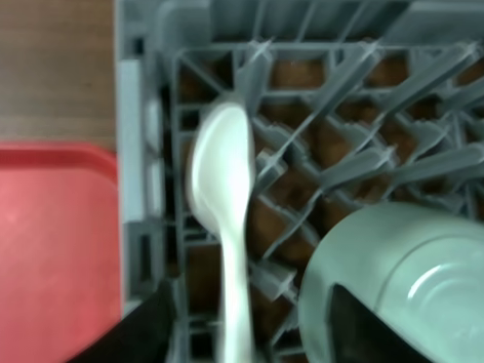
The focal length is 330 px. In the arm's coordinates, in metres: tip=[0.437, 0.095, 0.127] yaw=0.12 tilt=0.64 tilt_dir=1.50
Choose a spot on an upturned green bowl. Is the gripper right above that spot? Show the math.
Upturned green bowl: at (419, 292)
Going straight down, the gripper lands at: (234, 278)
Error right in the image ≈ 0.076 m
Error up in the image ≈ -0.004 m
Image right, in the arm's axes = (cos(yaw), sin(yaw)) = (cos(0.12), sin(0.12)) = (0.993, 0.120)
Image up, in the arm's axes = (-sin(yaw), cos(yaw)) = (-0.120, 0.993)
Move = error right × image right + error up × image up = 0.076 × (0.993, 0.120) + (-0.004) × (-0.120, 0.993) = (0.076, 0.005) m
Goal = tip + move = (0.437, 0.095) + (0.076, 0.005) = (0.513, 0.100) m
Length of the move = √(0.076² + 0.005²) = 0.076 m
Lined up (within 0.02 m)? 0.076 ≥ 0.02, so no
